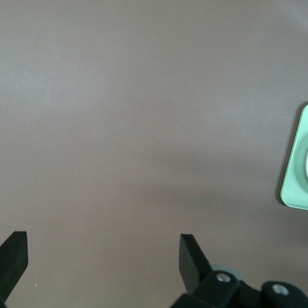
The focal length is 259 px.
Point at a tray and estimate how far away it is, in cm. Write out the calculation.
Location: (298, 168)
Endpoints: (306, 106), (306, 209)
Span in the image = 209 − 106 = 103 px
True span ≈ 25.6 cm
Depth = focal length × true span / span in the image = 259 × 25.6 / 103 = 64.4 cm
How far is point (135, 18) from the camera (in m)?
0.596
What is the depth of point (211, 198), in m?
0.646
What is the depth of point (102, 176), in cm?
64.0
